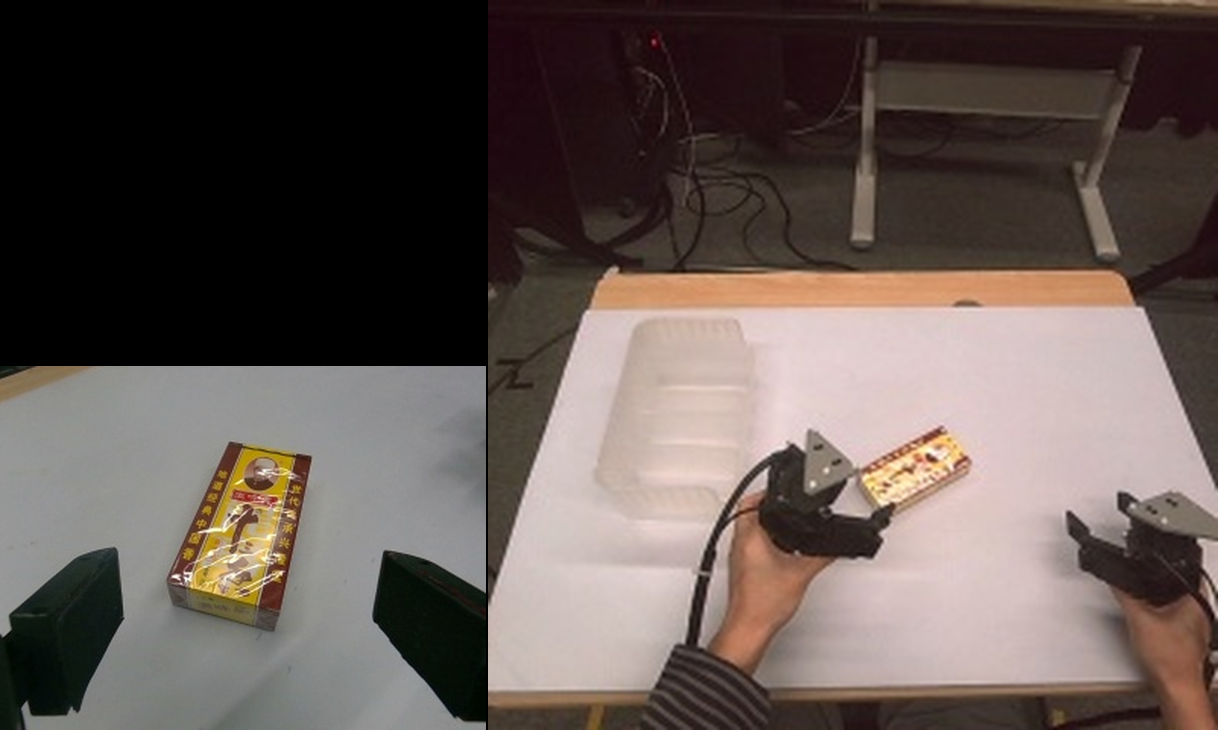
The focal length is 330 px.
Seen from the camera, the box at pixel [239, 536] lies at a depth of 18.1 cm.
The distance from the camera to the point at [336, 657] is 16.9 cm.
The range from the camera to the point at [252, 515] is 19.0 cm.
Of the point at [210, 694] and the point at [62, 606], the lower depth value goes to the point at [62, 606].
The point at [477, 401] and the box at pixel [239, 536] are 28.4 cm apart.
The distance from the camera to the point at [187, 580] comes out to 16.3 cm.
